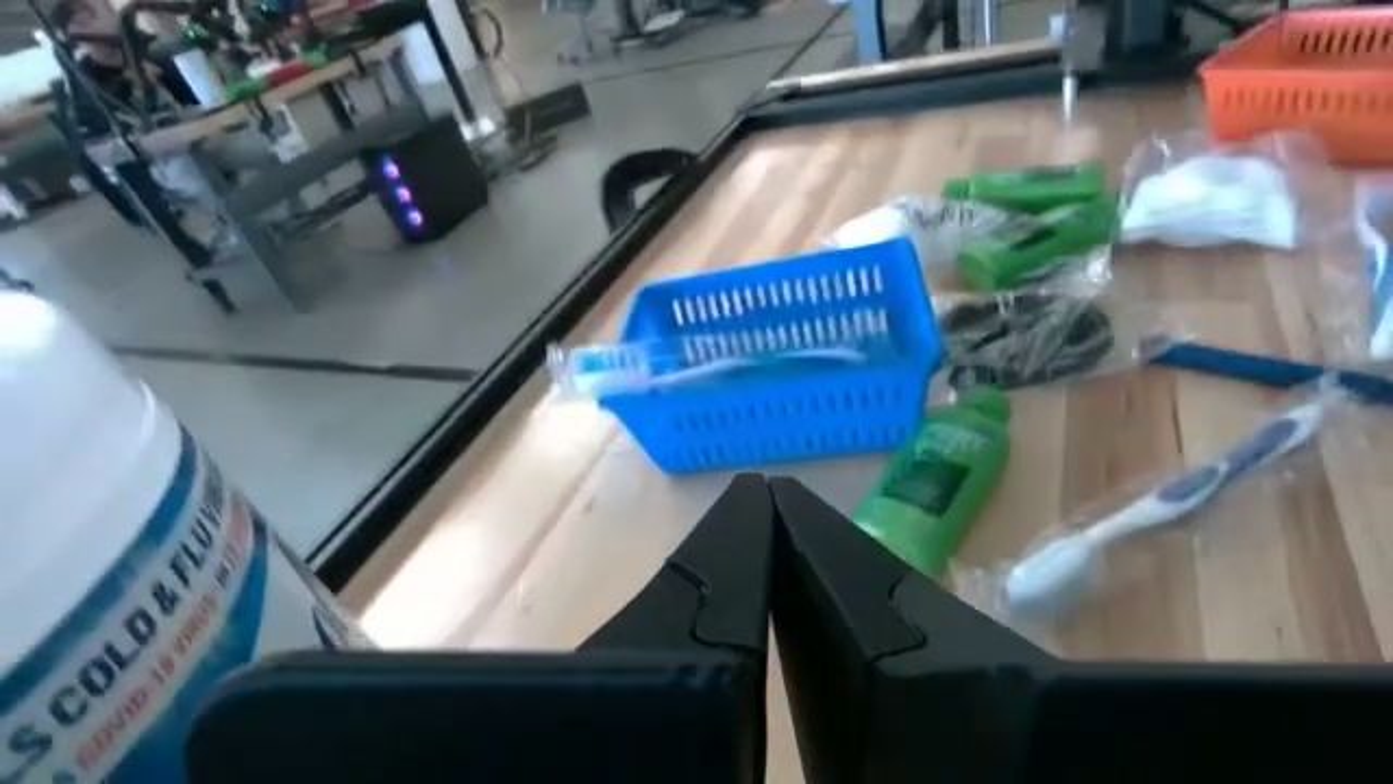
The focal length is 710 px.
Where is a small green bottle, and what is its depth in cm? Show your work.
Position in the image: (937, 486)
Endpoints: (906, 445), (987, 499)
Apparent size = sqrt((987 - 906)^2 + (499 - 445)^2) = 97 px
Actual size: about 3.8 cm
Distance from the camera = focal length * actual size / apparent size = 710 * 3.8 / 97 = 27.8 cm
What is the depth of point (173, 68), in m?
2.913
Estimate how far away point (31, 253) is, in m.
4.276
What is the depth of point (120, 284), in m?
4.105
